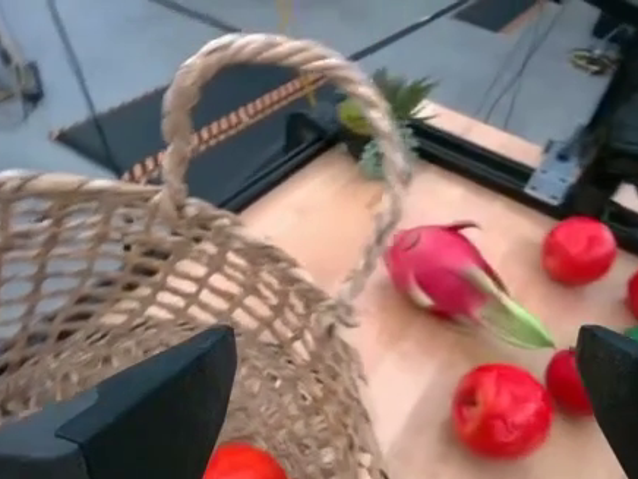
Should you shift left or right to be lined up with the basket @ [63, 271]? Left.
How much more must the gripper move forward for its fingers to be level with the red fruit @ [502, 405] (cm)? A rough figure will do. About 22cm.
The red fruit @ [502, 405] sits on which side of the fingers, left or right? Right.
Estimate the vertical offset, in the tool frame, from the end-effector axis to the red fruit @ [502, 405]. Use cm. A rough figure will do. Down by 17cm.
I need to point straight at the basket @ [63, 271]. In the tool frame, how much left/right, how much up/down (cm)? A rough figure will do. Left by 23cm and down by 6cm.
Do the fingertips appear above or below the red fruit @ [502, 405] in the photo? Above.
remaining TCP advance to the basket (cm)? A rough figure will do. About 23cm.
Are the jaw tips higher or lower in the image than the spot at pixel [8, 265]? Lower.
